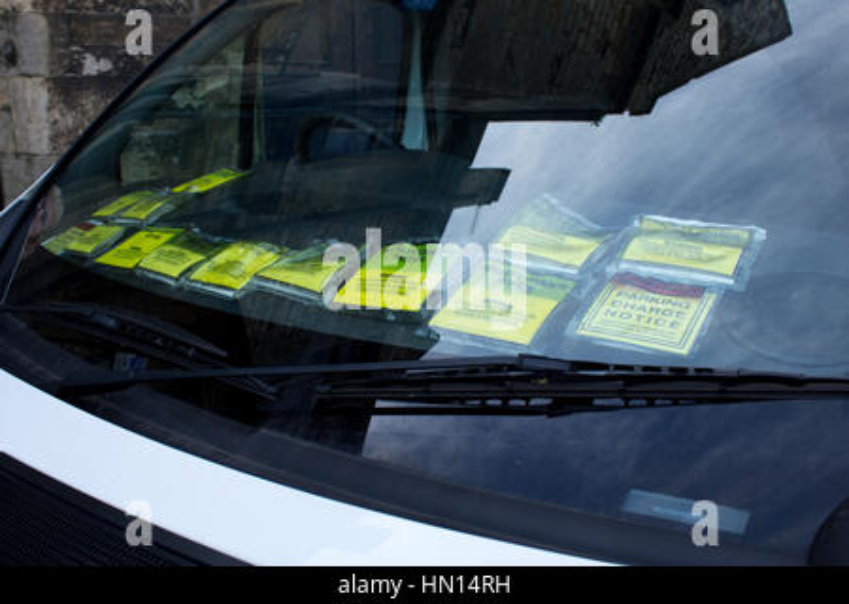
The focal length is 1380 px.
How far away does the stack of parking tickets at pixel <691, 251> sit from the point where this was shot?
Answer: 1.31m or so.
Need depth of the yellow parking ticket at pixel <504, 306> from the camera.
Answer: Estimated at 1.31m.
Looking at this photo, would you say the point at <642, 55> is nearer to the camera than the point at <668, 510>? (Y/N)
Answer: N
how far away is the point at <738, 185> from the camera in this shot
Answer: The point at <738, 185> sits about 1.33m away.
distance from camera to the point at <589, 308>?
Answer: I'd say 1.30m.
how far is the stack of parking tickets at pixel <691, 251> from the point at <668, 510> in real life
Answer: Roughly 0.27m.
